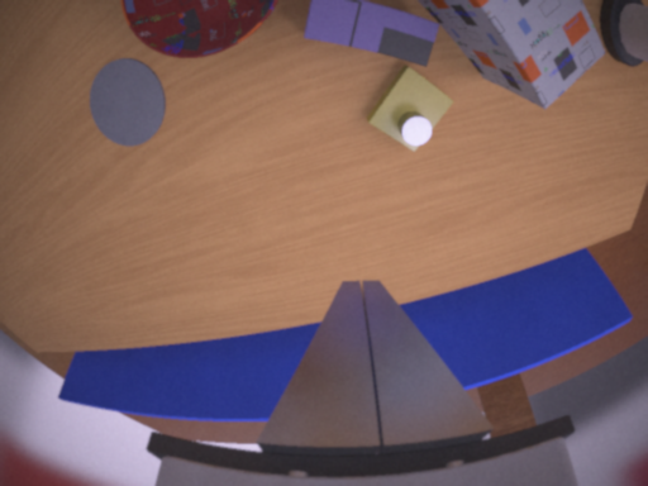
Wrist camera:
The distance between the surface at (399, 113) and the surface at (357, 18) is 9.6 cm.
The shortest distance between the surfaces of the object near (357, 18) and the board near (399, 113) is 0.5 cm.
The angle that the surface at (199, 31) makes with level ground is 50 degrees.
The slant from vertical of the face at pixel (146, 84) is 90 degrees.
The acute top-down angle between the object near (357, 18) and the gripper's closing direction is 12 degrees.
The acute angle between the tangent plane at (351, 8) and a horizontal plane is 0 degrees.
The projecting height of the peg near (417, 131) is 1.7 cm.
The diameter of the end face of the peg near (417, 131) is 2.6 cm.
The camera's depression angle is 49 degrees.
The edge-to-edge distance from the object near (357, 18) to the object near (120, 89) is 13.5 cm.
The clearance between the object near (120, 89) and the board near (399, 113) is 18.6 cm.
